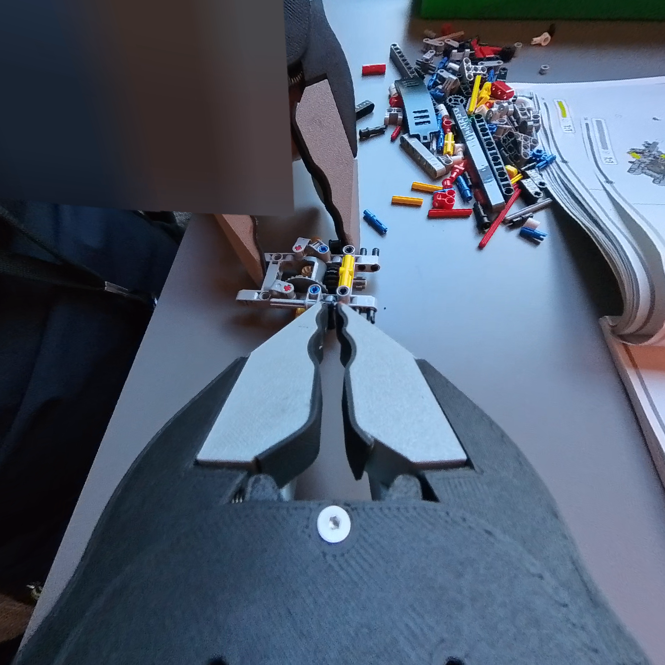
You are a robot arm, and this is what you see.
**Question:** is the spot at <5, 485> closer than 0.12m to the camera
Yes or no?
**Answer:** no

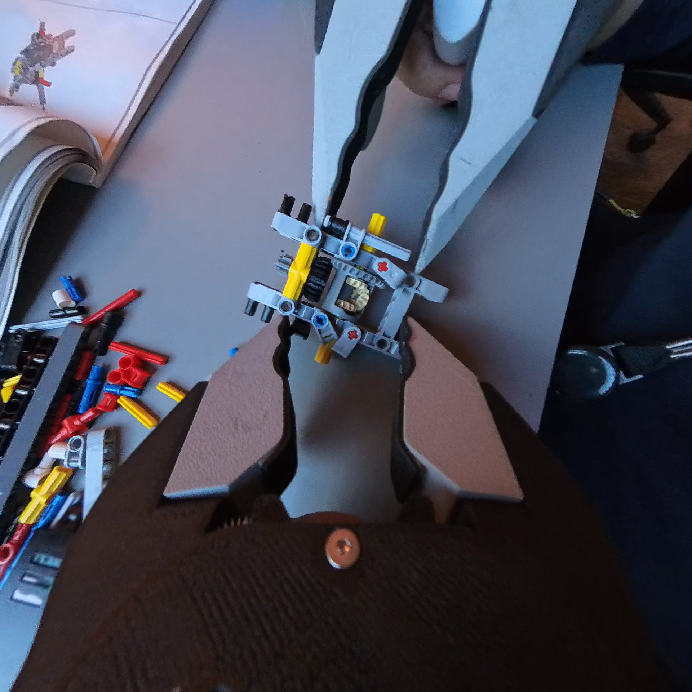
**Question:** is the spot at <689, 317> closer than 0.08m to the camera
Yes or no?
**Answer:** no

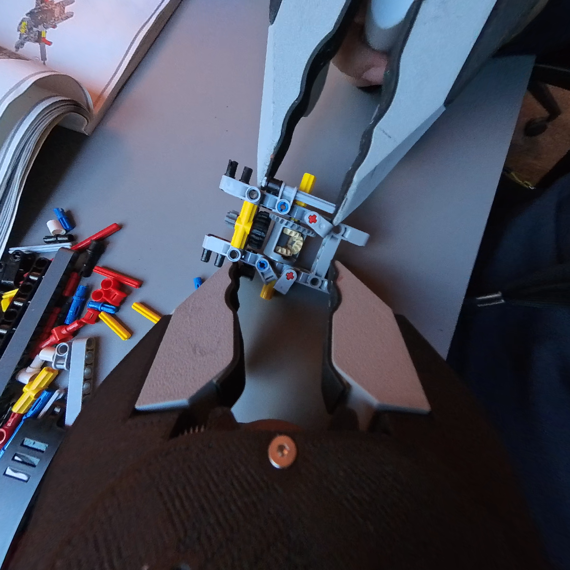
**Question:** is the spot at <175, 77> closer than 0.4m to the camera
Yes or no?
**Answer:** yes

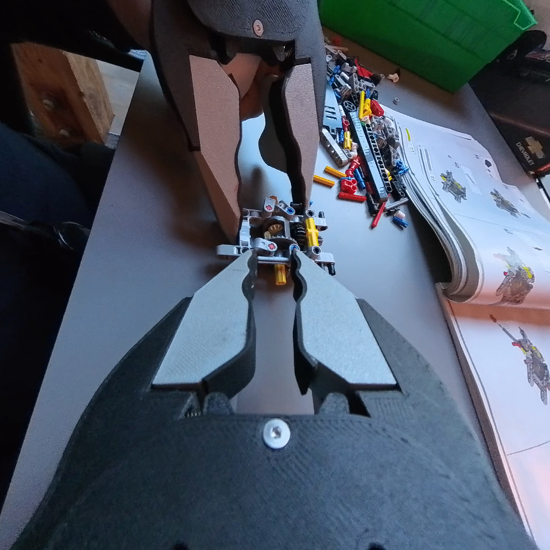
**Question:** is the spot at <472, 56> closer than 0.2m to the camera
Yes or no?
**Answer:** no

